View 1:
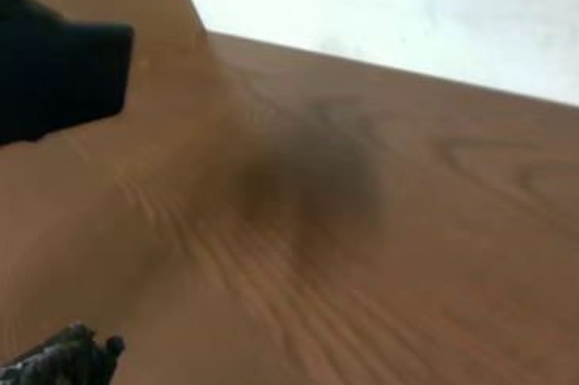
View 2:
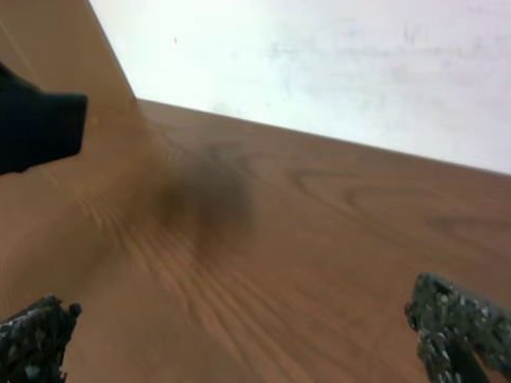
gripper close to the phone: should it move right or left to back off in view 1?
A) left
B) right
B
